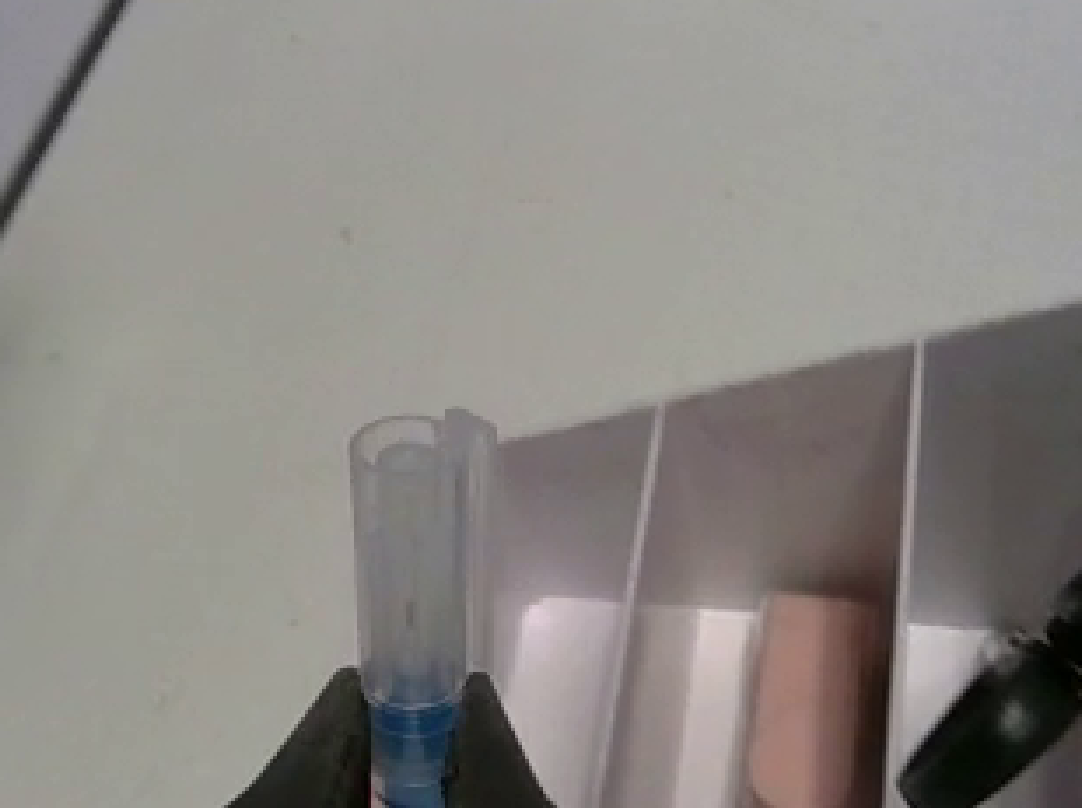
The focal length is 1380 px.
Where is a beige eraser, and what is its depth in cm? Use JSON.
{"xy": [817, 641], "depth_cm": 30.7}
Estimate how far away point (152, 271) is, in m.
0.469
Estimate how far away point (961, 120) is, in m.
0.423
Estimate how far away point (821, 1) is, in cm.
46.2
